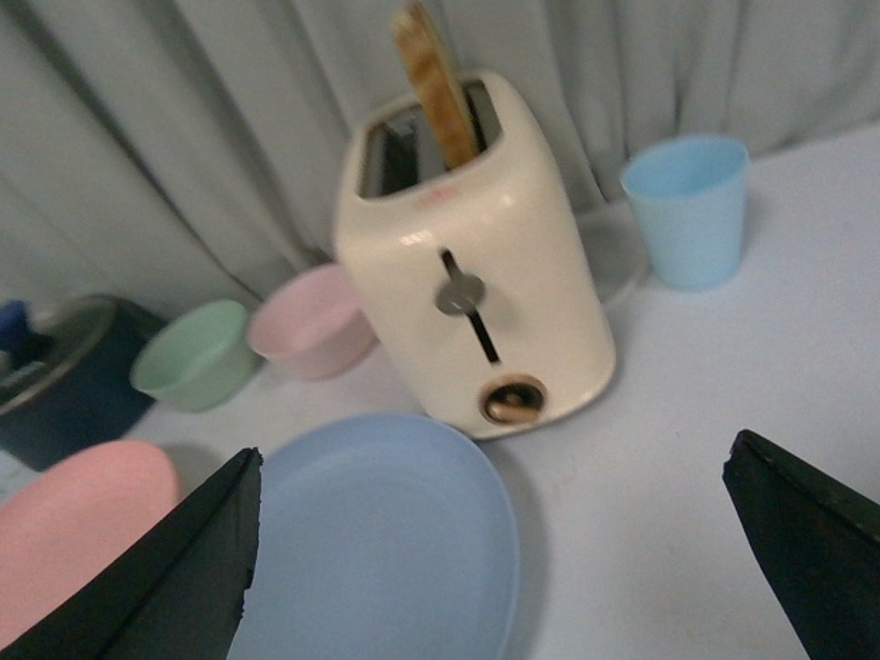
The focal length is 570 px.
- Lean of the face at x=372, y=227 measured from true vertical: 78 deg
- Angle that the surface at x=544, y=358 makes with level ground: 86 deg
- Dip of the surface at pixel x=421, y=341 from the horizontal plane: 86 deg
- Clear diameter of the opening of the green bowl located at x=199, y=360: 10.9 centimetres
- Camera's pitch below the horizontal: 38 deg
